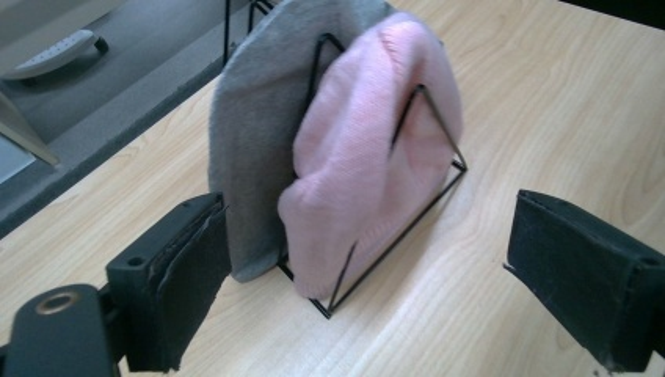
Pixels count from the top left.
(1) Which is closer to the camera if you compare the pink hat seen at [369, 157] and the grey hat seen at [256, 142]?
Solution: pink hat
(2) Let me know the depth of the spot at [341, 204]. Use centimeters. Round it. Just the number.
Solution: 16
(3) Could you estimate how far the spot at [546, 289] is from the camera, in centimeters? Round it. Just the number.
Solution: 8
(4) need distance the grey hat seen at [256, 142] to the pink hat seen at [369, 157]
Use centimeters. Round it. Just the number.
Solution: 10
